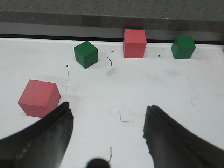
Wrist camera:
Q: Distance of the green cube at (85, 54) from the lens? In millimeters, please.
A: 452 mm
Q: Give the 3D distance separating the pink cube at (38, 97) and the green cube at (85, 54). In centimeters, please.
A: 16.4 cm
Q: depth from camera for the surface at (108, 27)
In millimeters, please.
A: 516 mm
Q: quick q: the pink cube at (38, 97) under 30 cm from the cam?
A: nope
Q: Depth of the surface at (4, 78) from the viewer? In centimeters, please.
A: 45.0 cm
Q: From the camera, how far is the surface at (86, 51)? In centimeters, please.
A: 45.8 cm
